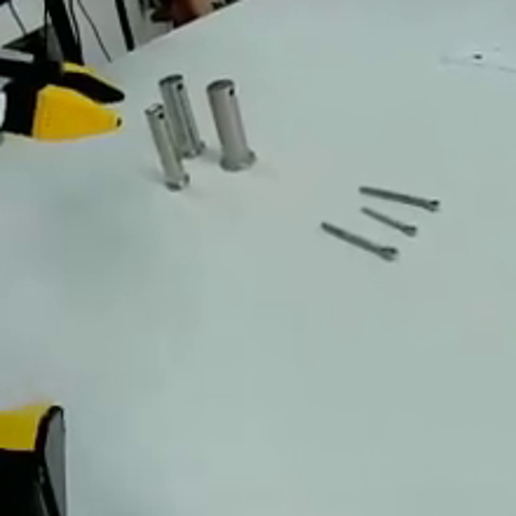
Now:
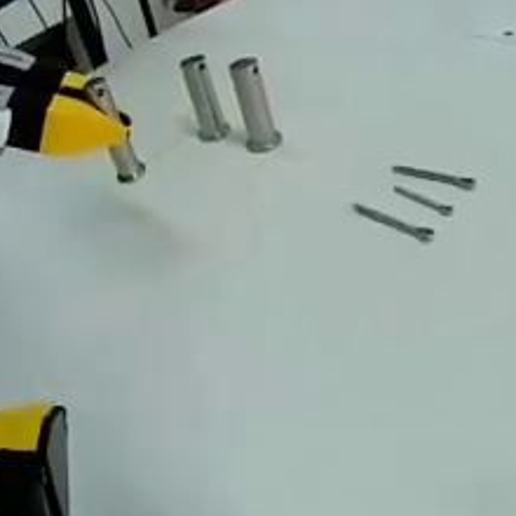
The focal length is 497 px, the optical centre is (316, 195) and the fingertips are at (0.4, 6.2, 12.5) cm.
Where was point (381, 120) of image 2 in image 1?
[354, 140]
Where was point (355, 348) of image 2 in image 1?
[324, 360]
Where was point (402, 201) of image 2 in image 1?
[368, 221]
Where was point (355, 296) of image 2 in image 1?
[324, 311]
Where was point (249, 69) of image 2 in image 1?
[226, 90]
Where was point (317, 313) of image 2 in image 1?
[288, 326]
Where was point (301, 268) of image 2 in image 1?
[273, 284]
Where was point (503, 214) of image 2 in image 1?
[471, 234]
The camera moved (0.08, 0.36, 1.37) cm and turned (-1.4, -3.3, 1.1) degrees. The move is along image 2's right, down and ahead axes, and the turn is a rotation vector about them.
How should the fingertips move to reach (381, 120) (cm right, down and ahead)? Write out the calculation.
Match in image 1: (354, 140)
Lens distortion: small
Without the rotation = (354, 140) rotated by (1.4, 3.3, -1.1) degrees = (382, 126)
Shift in y = 126 - 120 = 6 px, too small to triangulate
Estimated depth ~ 35.7 cm
Right of the camera = (x - centre x) * depth / focal length = (381 - 316) * 35.7 / 497 = 4.7 cm
Down from the camera = (y - centre y) * depth / focal length = (120 - 195) * 35.7 / 497 = -5.4 cm
Offset = (right, down, depth) - fingertips = (4.7, -5.4, 35.7) - (0.4, 6.2, 12.5) = (4.3, -11.6, 23.2) cm
Is that point where the fingertips would close? no
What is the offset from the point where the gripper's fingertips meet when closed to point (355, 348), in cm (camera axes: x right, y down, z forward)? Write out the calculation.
Match in image 1: (324, 360)
Lens distortion: small
Without the rotation = (324, 360) rotated by (1.4, 3.3, -1.1) degrees = (356, 347)
Shift in x = 356 - 355 = 1 px, too small to triangulate
Estimated depth ~ 20.5 cm
Right of the camera ~ 1.7 cm
Down from the camera ~ 6.5 cm
Offset = (right, down, depth) - fingertips = (1.7, 6.5, 20.5) - (0.4, 6.2, 12.5) = (1.3, 0.3, 8.0) cm
Is that point where the fingertips would close? no
